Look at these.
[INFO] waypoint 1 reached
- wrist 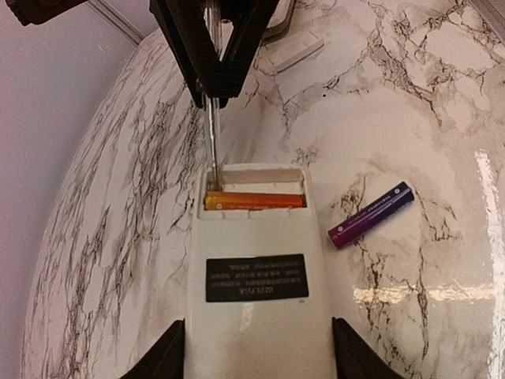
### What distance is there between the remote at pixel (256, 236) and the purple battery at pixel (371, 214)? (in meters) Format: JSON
{"estimate_m": 0.052}

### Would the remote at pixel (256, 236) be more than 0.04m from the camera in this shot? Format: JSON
{"estimate": true}

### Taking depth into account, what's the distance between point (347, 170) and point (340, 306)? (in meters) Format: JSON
{"estimate_m": 0.070}

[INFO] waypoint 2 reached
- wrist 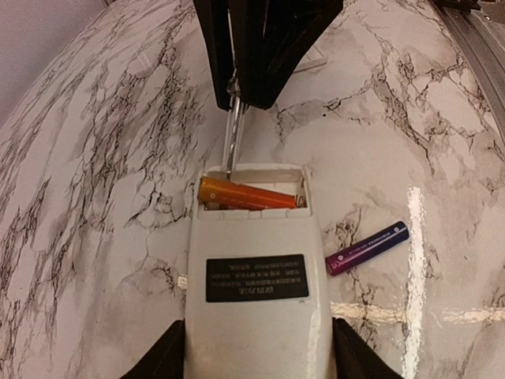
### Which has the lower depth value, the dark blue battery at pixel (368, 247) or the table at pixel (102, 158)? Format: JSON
{"estimate": "dark blue battery"}

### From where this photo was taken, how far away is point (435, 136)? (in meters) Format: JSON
{"estimate_m": 0.143}

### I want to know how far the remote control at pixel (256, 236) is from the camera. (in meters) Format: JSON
{"estimate_m": 0.102}

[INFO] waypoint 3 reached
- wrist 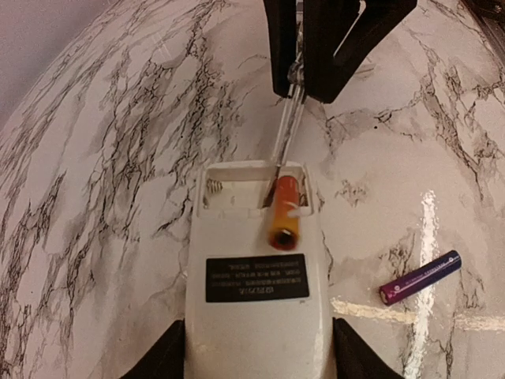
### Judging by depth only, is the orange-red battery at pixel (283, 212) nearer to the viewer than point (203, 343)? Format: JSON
{"estimate": false}

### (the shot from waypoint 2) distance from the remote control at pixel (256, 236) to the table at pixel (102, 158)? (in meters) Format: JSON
{"estimate_m": 0.169}

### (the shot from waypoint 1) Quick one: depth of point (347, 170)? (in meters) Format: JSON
{"estimate_m": 0.136}

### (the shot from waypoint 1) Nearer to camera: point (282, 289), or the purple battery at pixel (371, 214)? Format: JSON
{"estimate": "point (282, 289)"}

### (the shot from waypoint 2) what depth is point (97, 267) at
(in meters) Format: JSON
{"estimate_m": 0.151}

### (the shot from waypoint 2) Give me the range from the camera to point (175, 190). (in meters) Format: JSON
{"estimate_m": 0.165}

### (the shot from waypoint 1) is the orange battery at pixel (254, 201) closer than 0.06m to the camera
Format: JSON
{"estimate": false}

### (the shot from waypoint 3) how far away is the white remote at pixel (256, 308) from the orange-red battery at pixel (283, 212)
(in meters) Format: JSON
{"estimate_m": 0.040}

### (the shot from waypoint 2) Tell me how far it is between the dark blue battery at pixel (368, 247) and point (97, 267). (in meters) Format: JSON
{"estimate_m": 0.163}

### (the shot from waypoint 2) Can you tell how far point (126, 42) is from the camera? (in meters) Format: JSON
{"estimate_m": 0.315}

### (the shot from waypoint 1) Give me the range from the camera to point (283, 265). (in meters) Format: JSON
{"estimate_m": 0.096}

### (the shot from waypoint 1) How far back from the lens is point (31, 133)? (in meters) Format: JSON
{"estimate_m": 0.443}

